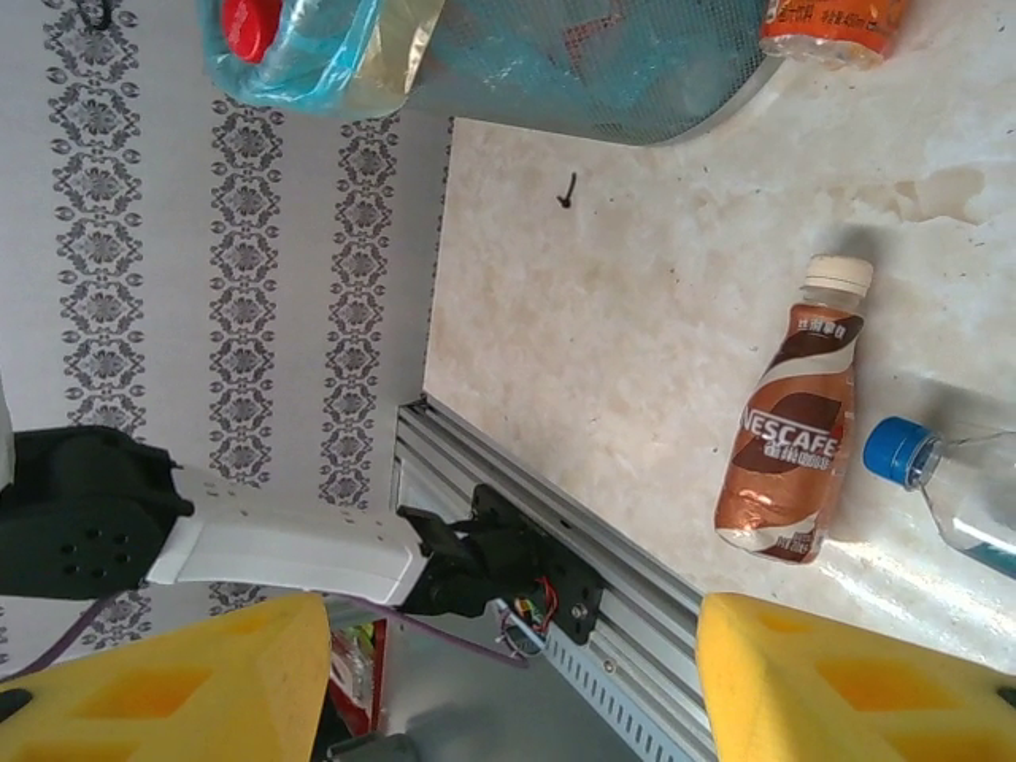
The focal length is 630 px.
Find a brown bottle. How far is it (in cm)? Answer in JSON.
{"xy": [794, 448], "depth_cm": 32.1}
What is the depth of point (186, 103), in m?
0.609
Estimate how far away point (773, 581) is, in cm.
39.3
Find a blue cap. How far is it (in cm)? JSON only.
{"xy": [897, 451], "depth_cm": 29.0}
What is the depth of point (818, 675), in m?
0.067
